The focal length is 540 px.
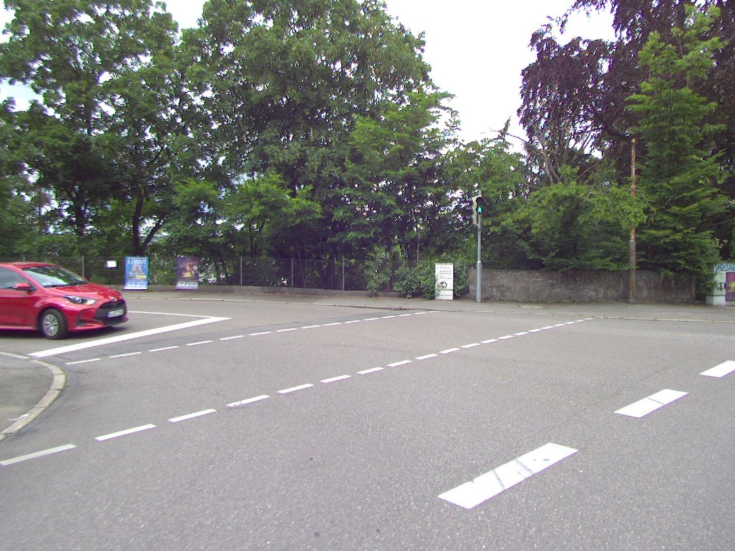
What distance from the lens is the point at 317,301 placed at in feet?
58.1

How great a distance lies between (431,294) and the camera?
58.9 ft

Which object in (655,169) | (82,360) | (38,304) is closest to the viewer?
(82,360)

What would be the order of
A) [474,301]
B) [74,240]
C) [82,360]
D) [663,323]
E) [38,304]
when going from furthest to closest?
[74,240]
[474,301]
[663,323]
[38,304]
[82,360]

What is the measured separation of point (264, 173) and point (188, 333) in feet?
28.6

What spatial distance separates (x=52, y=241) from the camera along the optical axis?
20711 millimetres

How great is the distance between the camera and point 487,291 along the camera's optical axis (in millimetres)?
18069

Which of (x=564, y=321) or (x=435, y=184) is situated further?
(x=435, y=184)

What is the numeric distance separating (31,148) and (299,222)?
11179 mm

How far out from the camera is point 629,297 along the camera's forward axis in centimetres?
1796

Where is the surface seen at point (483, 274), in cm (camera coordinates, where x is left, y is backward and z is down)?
(-384, -1805, -5)

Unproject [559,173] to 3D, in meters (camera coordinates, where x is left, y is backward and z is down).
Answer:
(-7.11, -20.22, -3.63)

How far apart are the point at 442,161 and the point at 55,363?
1308cm

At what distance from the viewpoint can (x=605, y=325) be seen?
41.4 feet

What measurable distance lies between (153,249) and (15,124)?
7.78 meters

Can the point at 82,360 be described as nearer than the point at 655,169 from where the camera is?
Yes

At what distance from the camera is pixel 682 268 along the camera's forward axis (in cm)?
1827

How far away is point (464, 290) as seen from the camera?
59.2 feet

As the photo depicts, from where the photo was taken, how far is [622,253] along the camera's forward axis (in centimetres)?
1778

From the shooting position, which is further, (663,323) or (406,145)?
(406,145)

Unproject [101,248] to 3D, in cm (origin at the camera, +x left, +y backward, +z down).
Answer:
(1117, -2266, -109)

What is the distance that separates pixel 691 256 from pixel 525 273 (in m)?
5.33

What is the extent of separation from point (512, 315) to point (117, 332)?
9.66 meters
